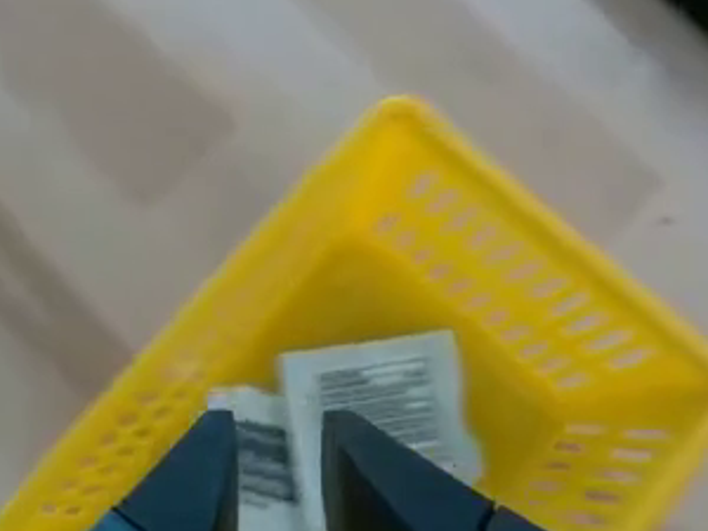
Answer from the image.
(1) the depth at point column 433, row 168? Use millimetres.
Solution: ~206 millimetres
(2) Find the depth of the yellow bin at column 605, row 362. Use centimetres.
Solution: ~22 centimetres
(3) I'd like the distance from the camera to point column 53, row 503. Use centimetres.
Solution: ~17 centimetres
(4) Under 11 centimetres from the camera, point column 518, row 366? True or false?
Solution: false
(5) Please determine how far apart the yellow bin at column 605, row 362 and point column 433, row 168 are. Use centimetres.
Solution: ~7 centimetres
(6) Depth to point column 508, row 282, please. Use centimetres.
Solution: ~22 centimetres
